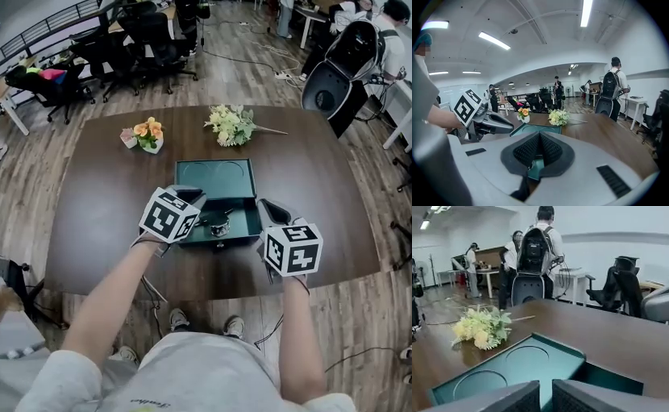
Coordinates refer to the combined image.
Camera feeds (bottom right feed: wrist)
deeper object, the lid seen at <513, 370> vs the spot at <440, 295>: the spot at <440, 295>
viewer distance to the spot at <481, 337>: 1.2 feet
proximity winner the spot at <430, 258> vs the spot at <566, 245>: the spot at <566, 245>
